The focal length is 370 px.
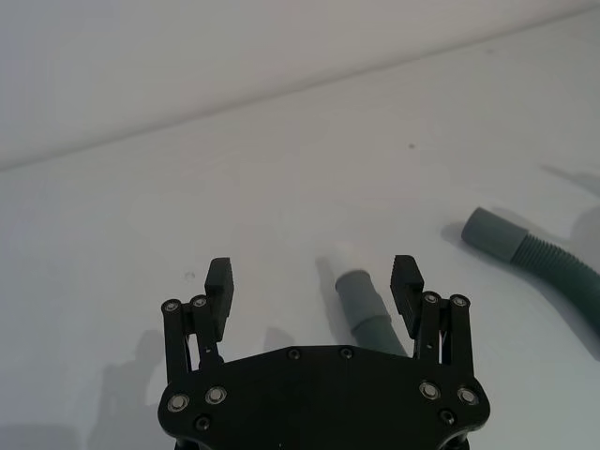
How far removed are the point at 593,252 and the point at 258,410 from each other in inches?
12.83

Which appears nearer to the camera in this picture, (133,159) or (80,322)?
(80,322)

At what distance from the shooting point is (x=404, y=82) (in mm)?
483

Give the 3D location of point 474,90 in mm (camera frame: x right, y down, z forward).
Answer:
(228, -176, 475)

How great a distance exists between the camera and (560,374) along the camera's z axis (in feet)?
0.751

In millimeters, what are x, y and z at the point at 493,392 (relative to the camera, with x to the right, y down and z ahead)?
(116, 99, 219)

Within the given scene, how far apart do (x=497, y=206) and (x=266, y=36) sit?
280 mm

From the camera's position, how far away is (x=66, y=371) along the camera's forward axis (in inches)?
8.36

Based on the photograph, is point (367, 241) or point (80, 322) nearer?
point (80, 322)

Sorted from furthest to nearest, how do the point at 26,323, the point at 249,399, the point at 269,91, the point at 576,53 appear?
the point at 576,53 > the point at 269,91 > the point at 26,323 > the point at 249,399

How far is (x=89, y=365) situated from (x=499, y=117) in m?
0.471

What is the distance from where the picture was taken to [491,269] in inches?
11.02

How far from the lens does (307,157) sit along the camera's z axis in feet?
1.196

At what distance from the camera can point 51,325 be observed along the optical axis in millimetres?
233

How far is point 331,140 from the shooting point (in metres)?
0.388

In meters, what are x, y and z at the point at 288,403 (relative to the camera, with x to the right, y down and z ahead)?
(-0.003, 0.043, 0.090)

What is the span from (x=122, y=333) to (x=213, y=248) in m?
0.084

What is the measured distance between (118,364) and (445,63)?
540 mm

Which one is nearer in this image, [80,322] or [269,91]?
[80,322]

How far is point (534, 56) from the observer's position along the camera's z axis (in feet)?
1.772

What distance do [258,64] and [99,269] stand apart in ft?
0.860

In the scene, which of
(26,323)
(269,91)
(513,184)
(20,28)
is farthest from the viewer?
(269,91)

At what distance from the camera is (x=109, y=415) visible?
0.646ft
